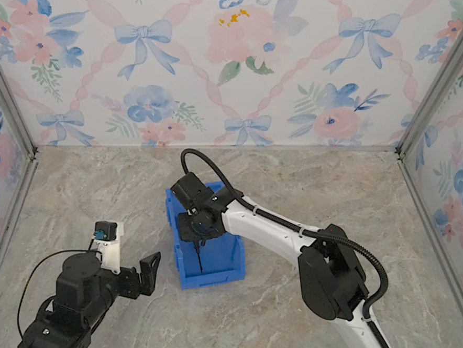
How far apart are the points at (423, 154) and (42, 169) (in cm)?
114.5
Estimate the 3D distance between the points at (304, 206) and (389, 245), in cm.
23.6
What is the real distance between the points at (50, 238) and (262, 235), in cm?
61.3
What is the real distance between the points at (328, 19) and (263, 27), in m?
0.156
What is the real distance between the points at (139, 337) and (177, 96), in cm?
65.1
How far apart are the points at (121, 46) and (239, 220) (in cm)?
58.3
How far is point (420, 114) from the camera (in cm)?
113.2
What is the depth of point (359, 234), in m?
1.032
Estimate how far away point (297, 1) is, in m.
0.914
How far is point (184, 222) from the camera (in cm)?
90.5
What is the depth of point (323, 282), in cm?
58.1
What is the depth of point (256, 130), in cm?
121.4
